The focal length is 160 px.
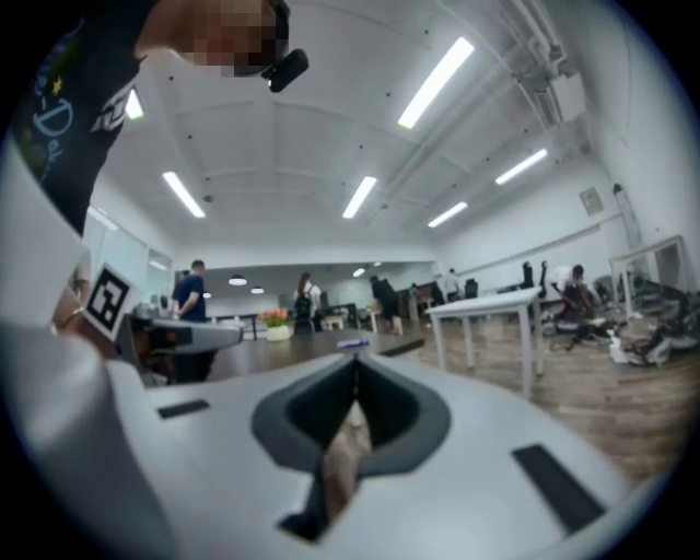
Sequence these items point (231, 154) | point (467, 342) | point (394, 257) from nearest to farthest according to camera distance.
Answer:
point (467, 342) < point (231, 154) < point (394, 257)

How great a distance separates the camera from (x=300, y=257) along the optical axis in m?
3.957

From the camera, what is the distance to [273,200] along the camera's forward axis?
361.3 centimetres

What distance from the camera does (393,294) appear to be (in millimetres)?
3488

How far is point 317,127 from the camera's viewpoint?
2095mm

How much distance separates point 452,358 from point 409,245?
160.87 inches

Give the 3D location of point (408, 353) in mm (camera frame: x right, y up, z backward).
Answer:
(155, -233, -446)

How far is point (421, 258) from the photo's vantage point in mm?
5369

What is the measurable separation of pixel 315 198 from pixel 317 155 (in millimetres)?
1232

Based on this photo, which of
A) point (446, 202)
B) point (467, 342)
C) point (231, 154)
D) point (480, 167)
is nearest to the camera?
point (467, 342)

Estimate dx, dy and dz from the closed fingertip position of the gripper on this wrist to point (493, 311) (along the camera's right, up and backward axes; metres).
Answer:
(0.935, -0.192, -0.800)

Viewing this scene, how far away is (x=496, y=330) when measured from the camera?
2368 mm

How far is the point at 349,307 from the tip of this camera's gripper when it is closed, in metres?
4.387

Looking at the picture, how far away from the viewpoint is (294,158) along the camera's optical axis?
262.0 cm

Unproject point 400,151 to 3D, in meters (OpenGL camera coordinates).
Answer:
(0.854, 2.362, -2.656)

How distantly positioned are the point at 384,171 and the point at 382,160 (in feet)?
0.999

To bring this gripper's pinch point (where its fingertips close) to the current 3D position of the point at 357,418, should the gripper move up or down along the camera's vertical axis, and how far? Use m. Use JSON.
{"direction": "down", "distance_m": 0.966}

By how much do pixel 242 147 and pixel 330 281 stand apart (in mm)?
5722

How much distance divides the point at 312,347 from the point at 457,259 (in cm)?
560.0

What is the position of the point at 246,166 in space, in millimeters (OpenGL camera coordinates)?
(-2123, 2099, -2501)

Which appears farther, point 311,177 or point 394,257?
point 394,257

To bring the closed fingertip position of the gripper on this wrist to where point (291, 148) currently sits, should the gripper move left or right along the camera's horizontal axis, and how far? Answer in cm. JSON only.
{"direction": "left", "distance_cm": 115.0}

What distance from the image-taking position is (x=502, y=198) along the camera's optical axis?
3274 mm

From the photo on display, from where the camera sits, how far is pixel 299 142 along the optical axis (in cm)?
232.4

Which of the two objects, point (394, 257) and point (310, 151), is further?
point (394, 257)

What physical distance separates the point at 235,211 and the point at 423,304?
6.963 m

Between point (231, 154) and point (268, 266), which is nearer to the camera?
point (231, 154)
